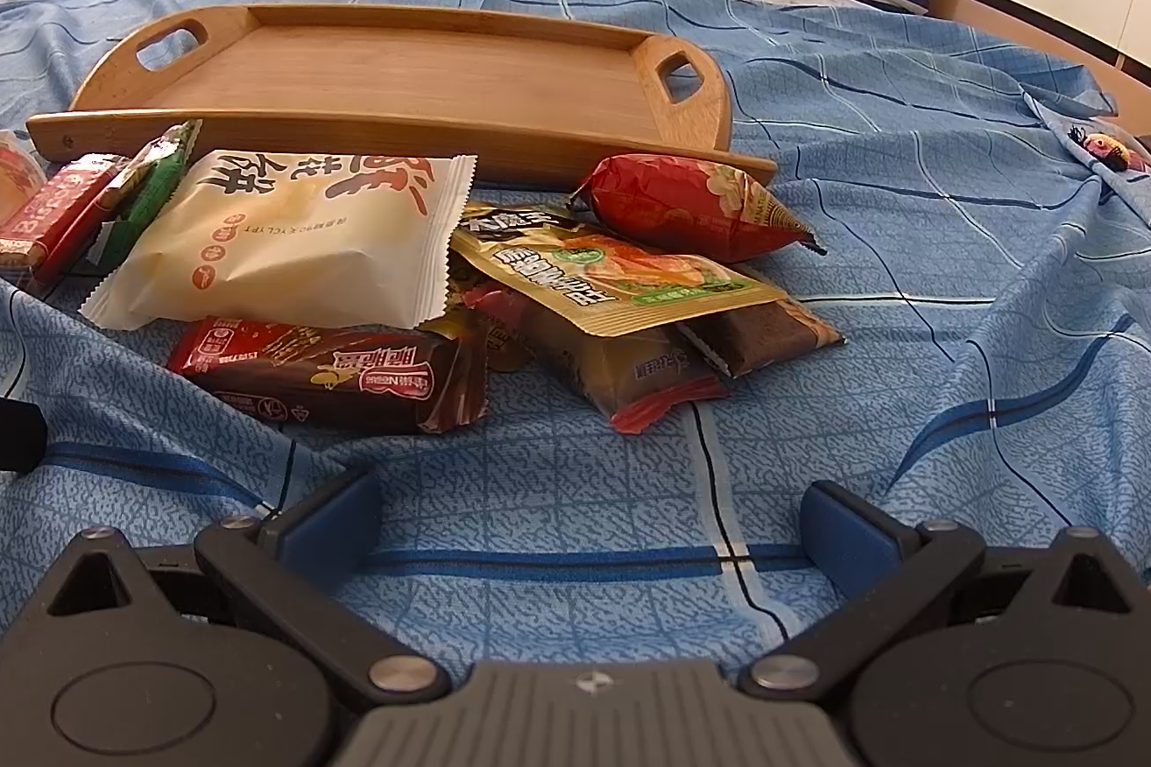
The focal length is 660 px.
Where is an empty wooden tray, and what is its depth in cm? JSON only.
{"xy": [395, 67], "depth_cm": 36.6}
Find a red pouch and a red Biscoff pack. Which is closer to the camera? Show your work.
Red pouch: at (692, 203), depth ≈ 21.9 cm
Red Biscoff pack: at (45, 213), depth ≈ 17.0 cm
Compare the depths: 17.0 < 21.9
Answer: red Biscoff pack
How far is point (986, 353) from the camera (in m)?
0.205
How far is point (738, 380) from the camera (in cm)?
18.5
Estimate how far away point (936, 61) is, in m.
0.640
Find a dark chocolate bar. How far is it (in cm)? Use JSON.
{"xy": [324, 371], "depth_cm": 15.2}
